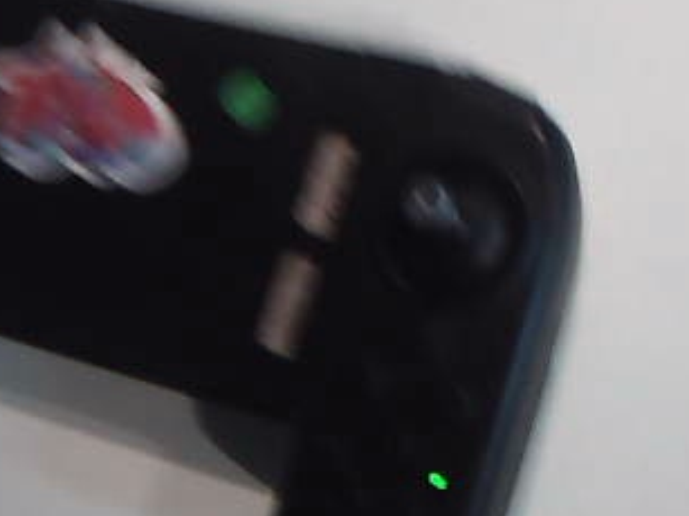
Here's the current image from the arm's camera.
camera range to the spot at (627,117) (metres) = 0.214
the spot at (340,187) range from camera (metres) = 0.204
Euclidean the spot at (340,187)–the spot at (555,21) (metres) = 0.063
the spot at (555,21) z-depth (metres) = 0.221
estimated depth of the spot at (353,277) (metres) = 0.198
the spot at (241,220) range from camera (metres) = 0.211
